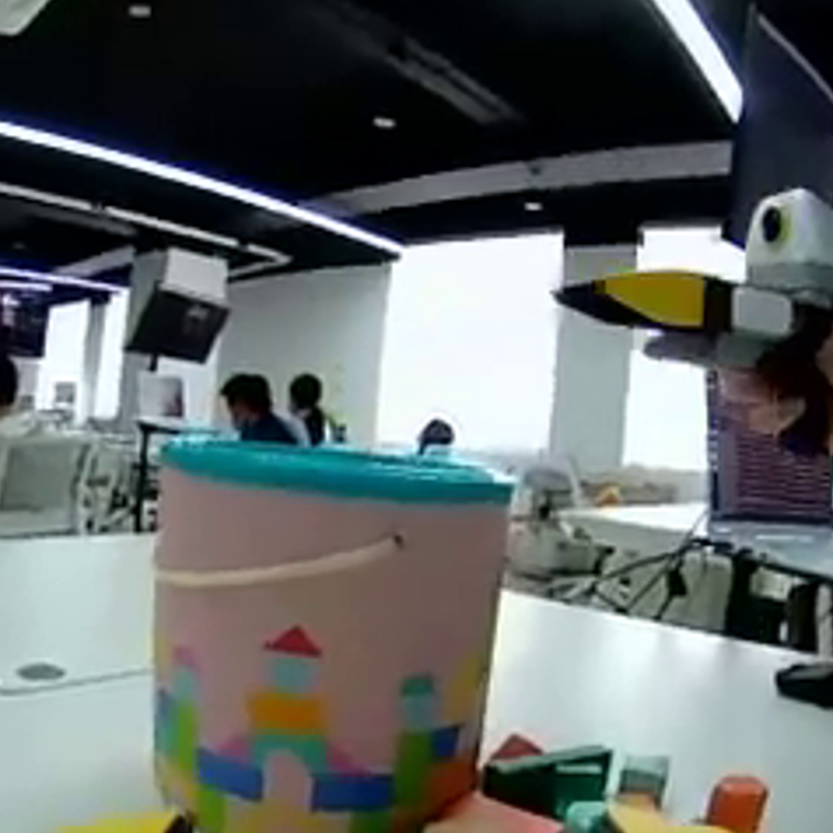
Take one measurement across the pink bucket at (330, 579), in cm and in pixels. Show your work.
Real size ≈ 17.1 cm
Edge pixels: (157, 645), (489, 667)
Apparent size = √((489 - 157)² + (667 - 645)²) = 333 px
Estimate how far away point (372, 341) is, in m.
5.962
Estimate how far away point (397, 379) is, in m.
5.895
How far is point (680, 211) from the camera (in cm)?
446.8
